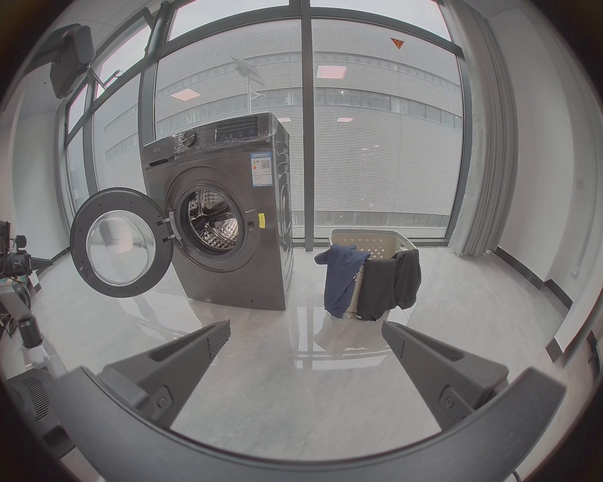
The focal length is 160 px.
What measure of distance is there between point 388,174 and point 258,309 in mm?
1369

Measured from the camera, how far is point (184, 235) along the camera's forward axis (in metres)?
0.626

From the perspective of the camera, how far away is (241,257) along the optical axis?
0.647 m

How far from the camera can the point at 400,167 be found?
116.4 cm

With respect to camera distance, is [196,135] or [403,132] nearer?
[196,135]

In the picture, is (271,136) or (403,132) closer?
(271,136)

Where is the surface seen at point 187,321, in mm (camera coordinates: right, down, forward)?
(-589, 418, 679)

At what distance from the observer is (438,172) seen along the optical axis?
114.9 cm

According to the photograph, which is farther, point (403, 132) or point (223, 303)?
point (403, 132)

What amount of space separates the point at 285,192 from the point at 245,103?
95.3 cm

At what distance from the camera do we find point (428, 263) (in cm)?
110.7

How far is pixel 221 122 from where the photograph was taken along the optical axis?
0.427 m

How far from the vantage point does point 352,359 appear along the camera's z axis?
539 millimetres

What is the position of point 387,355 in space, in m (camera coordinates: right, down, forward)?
(0.348, 0.467, 0.530)

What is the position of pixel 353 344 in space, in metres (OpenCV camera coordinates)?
(0.218, 0.437, 0.599)

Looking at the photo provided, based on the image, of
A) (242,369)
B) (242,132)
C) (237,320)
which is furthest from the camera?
(237,320)

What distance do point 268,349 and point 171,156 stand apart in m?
0.850

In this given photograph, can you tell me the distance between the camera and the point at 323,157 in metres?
1.168

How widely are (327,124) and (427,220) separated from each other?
128.7cm

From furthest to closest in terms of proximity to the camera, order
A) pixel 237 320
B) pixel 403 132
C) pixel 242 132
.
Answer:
pixel 403 132, pixel 237 320, pixel 242 132

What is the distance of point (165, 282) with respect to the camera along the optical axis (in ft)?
3.065

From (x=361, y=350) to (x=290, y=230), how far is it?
2.189ft

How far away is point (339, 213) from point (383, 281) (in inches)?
33.64
